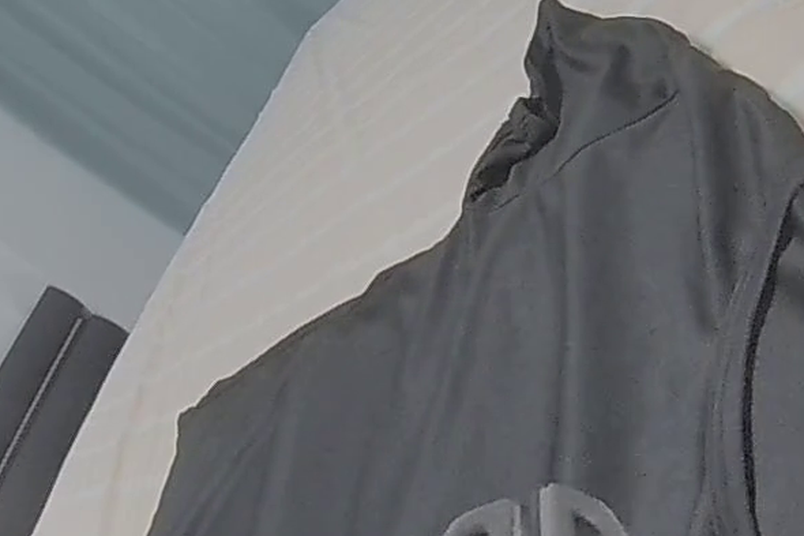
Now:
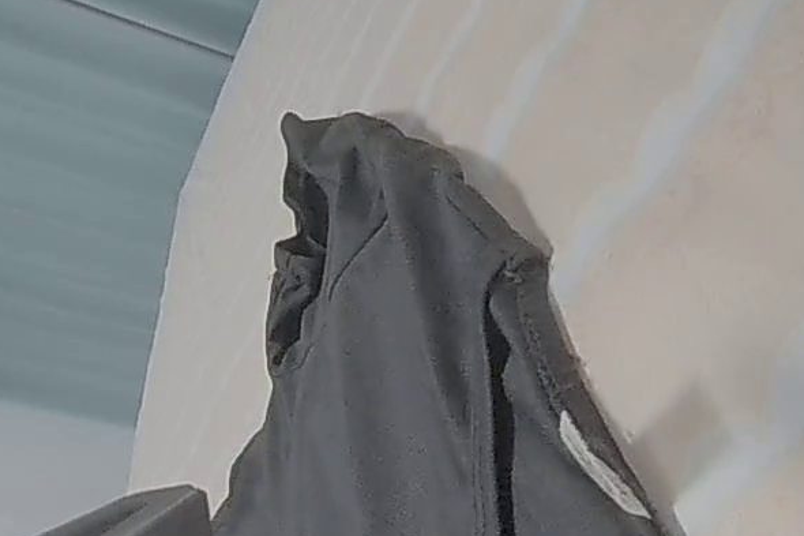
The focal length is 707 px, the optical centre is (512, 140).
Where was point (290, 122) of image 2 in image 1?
[551, 5]
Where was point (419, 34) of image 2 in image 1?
out of view
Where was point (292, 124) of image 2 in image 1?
[552, 7]
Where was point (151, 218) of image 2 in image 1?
[267, 43]
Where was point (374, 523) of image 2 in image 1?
[585, 347]
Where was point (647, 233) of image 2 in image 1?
out of view
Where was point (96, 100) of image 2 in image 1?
out of view
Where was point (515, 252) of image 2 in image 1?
out of view
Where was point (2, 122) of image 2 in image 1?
out of view
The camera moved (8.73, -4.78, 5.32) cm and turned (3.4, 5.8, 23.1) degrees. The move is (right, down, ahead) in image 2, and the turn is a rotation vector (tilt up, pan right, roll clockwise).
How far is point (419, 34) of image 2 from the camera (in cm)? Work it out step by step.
Match in image 1: out of view, so can't triangulate
Depth by eye ≈ 37.4 cm
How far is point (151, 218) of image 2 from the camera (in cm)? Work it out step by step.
Match in image 1: (267, 43)
Lens distortion: too large to triangulate
Depth by eye ≈ 198.1 cm
